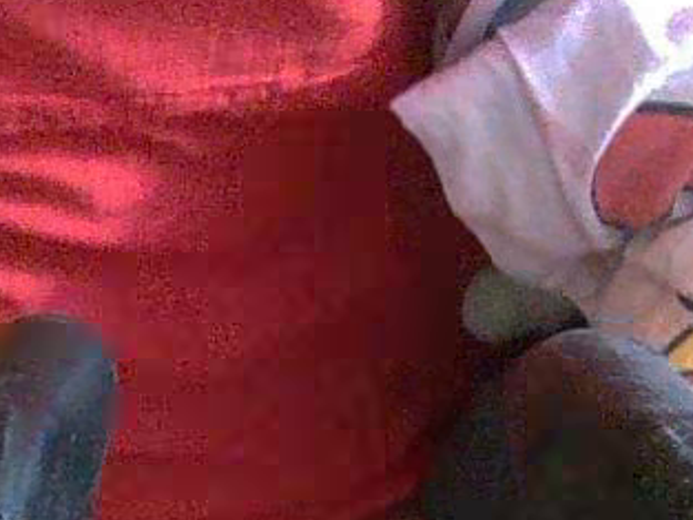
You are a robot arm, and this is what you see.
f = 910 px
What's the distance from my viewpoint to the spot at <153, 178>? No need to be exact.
350 millimetres
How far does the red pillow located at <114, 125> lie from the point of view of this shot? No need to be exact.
315 millimetres
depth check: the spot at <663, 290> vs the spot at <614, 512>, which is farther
the spot at <663, 290>
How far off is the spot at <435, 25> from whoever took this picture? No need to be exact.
392 millimetres
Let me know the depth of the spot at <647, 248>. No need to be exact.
400 millimetres
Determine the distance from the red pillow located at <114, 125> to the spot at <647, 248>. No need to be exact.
231 millimetres
